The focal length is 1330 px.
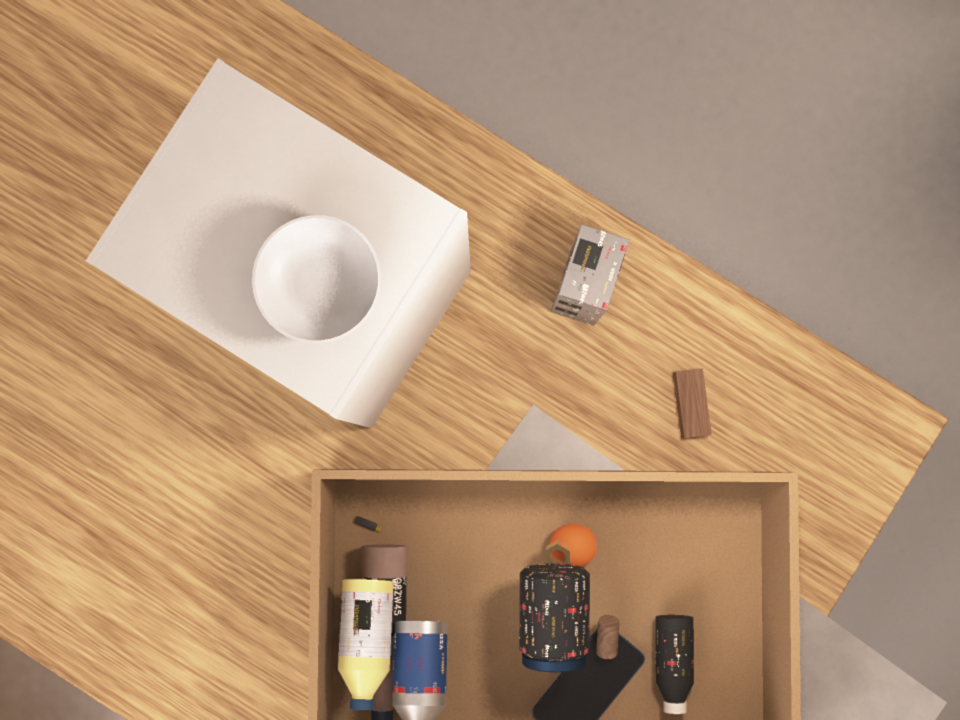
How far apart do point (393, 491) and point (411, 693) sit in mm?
277

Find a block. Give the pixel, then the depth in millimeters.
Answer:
[692,403], 1789 millimeters

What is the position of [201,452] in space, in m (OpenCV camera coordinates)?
(-0.380, 0.126, 1.819)

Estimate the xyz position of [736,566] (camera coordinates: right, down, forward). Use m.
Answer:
(0.347, 0.279, 1.800)

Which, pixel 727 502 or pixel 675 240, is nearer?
pixel 727 502

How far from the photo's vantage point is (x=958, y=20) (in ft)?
8.77

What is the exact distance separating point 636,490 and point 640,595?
141mm

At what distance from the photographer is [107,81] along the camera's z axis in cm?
185.7

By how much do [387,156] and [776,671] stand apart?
86.2 centimetres

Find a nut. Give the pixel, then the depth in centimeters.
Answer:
[561,547], 172.4 centimeters

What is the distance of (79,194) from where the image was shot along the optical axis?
6.054ft

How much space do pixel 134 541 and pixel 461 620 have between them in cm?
45.7

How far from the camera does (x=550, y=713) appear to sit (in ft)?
5.84

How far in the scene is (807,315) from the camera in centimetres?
263.0

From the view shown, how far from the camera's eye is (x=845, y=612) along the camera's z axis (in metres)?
2.59

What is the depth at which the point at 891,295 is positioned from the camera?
8.635ft

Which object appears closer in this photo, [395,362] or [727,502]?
[395,362]

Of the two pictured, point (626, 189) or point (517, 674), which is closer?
point (517, 674)

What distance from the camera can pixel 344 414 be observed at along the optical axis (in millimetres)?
1425
